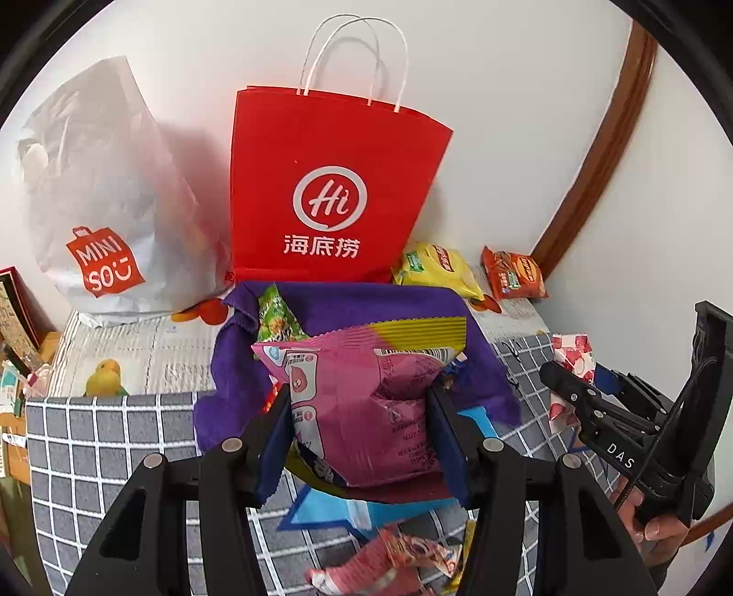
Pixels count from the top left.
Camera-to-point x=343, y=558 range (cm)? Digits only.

18.7

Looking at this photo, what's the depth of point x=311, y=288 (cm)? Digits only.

37.2

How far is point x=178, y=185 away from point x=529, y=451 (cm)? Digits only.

54.7

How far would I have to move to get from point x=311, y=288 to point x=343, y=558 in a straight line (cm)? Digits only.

32.1

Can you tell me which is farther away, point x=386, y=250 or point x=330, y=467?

point x=386, y=250

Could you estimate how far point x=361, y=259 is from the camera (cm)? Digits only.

36.9

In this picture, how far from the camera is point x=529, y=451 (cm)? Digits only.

30.5

